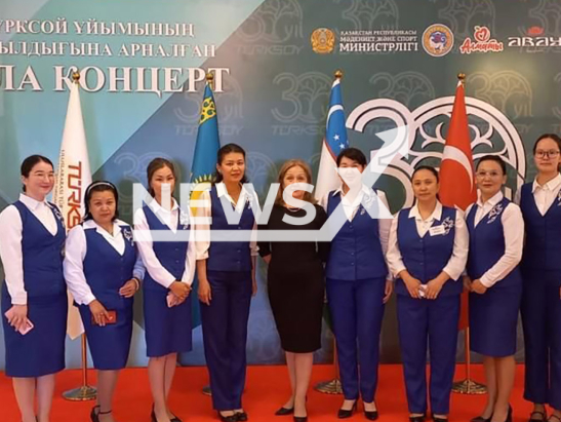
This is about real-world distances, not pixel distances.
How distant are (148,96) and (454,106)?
211 cm

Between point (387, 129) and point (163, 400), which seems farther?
point (387, 129)

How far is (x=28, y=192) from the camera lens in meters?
3.18

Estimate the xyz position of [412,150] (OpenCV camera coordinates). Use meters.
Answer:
(0.95, -0.44, 4.64)

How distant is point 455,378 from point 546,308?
1.21 meters

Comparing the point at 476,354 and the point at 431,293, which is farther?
the point at 476,354

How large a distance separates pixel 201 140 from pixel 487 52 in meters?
2.15

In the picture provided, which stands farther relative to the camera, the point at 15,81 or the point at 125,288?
the point at 15,81

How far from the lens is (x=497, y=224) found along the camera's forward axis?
3379 millimetres

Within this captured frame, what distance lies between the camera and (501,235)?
11.1 feet

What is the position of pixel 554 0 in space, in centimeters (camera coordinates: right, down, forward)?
(197, -151, 462)

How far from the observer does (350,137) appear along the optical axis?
4623 millimetres

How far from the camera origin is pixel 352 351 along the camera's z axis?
360 cm

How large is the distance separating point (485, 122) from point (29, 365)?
3.40 m

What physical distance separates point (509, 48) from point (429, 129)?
2.69 feet

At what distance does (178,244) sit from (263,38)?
6.13 ft

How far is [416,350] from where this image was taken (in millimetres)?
3482

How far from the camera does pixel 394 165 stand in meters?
4.65

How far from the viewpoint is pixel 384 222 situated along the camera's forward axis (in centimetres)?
363

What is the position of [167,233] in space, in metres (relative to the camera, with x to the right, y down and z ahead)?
(-0.60, 0.12, 3.39)

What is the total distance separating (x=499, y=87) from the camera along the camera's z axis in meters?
4.65
